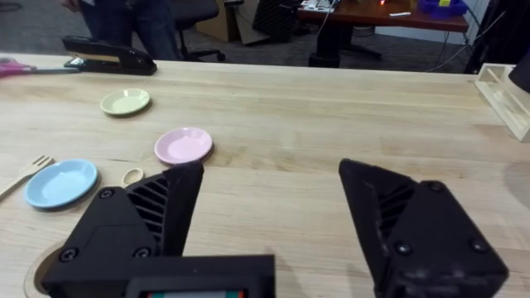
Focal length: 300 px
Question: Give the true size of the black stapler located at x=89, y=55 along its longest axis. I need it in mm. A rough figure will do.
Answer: roughly 164 millimeters

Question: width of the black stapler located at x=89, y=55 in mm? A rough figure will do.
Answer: roughly 57 millimeters

